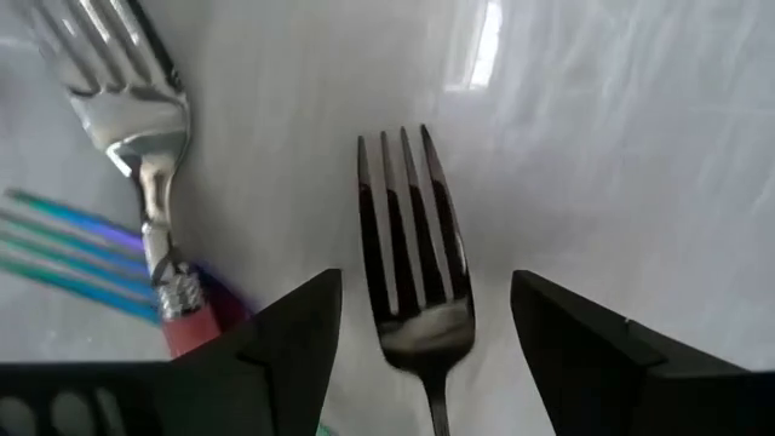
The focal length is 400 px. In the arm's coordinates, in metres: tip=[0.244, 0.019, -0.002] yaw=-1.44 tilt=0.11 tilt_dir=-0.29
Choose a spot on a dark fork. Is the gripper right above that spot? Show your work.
Dark fork: at (424, 332)
Where the gripper would land: (430, 289)
Error right in the image ≈ -0.003 m
Error up in the image ≈ -0.005 m
Image right, in the arm's axes = (cos(yaw), sin(yaw)) = (cos(-1.44), sin(-1.44)) = (0.130, -0.991)
Image up, in the arm's axes = (-sin(yaw), cos(yaw)) = (0.991, 0.130)
Move = error right × image right + error up × image up = -0.003 × (0.130, -0.991) + (-0.005) × (0.991, 0.130) = (-0.005, 0.002) m
New position = tip + move = (0.244, 0.019) + (-0.005, 0.002) = (0.239, 0.021) m
Distance to move = √((-0.005)² + 0.002²) = 0.005 m
Lined up (within 0.02 m)? 0.005 < 0.02, so yes
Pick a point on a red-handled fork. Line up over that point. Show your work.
Red-handled fork: at (151, 182)
Where the gripper would land: (430, 289)
Error right in the image ≈ -0.073 m
Error up in the image ≈ 0.030 m
Image right, in the arm's axes = (cos(yaw), sin(yaw)) = (cos(-1.44), sin(-1.44)) = (0.130, -0.991)
Image up, in the arm's axes = (-sin(yaw), cos(yaw)) = (0.991, 0.130)
Move = error right × image right + error up × image up = -0.073 × (0.130, -0.991) + 0.030 × (0.991, 0.130) = (0.020, 0.076) m
New position = tip + move = (0.244, 0.019) + (0.020, 0.076) = (0.264, 0.095) m
Distance to move = √(0.020² + 0.076²) = 0.079 m
Already lined up (within 0.02 m)? 0.079 ≥ 0.02, so no
